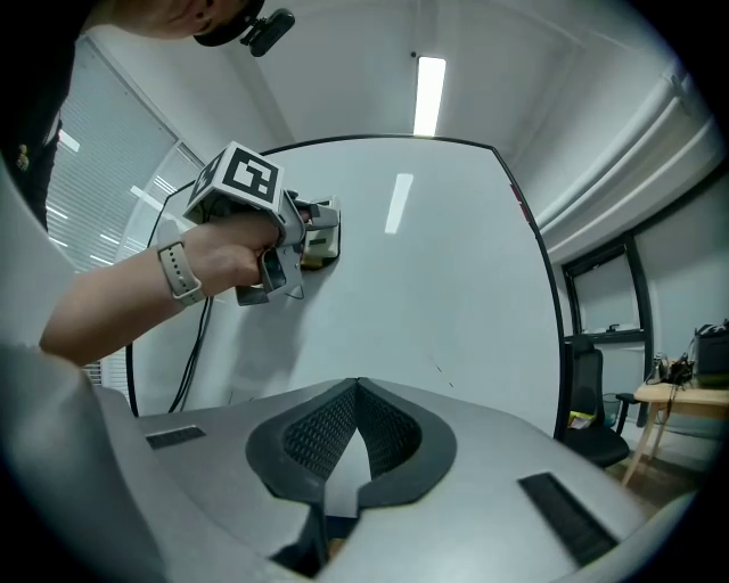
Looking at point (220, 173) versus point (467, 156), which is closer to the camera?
point (220, 173)

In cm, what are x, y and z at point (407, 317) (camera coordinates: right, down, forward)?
(6.9, 4.2, 26.4)

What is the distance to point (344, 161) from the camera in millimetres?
359

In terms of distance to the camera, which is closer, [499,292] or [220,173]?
[220,173]

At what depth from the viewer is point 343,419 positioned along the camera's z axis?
0.288 feet

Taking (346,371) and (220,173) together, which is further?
(346,371)

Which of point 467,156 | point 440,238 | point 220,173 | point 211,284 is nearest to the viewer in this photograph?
point 220,173

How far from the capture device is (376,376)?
0.804 ft

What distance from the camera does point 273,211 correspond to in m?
0.151

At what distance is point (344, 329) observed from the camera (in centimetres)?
26.6

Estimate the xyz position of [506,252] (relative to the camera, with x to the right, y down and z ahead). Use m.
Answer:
(0.283, -0.076, 0.278)

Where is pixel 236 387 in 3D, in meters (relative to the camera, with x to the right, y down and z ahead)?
(-0.235, 0.180, 0.250)

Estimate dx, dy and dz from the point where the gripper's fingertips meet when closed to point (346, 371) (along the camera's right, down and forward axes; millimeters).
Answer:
(-18, 72, 143)

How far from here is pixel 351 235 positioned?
305mm

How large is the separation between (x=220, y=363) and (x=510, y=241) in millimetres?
631

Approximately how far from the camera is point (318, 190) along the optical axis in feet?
1.112

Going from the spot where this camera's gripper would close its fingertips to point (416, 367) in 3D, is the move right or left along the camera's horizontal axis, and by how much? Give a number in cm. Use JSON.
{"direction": "right", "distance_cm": 8.9}

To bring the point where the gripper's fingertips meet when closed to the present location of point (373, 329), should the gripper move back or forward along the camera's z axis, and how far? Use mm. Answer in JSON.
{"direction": "forward", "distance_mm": 157}

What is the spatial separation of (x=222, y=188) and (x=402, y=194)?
1.033ft

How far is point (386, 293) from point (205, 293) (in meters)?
0.239

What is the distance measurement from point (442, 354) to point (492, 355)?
0.305ft

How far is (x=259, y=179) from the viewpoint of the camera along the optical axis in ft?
0.448

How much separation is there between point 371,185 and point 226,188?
296 millimetres

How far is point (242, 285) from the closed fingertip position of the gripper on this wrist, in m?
0.155

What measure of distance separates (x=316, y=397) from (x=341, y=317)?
0.631 feet

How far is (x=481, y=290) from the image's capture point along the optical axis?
265 millimetres

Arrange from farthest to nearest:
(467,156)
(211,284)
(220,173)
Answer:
(467,156) → (211,284) → (220,173)
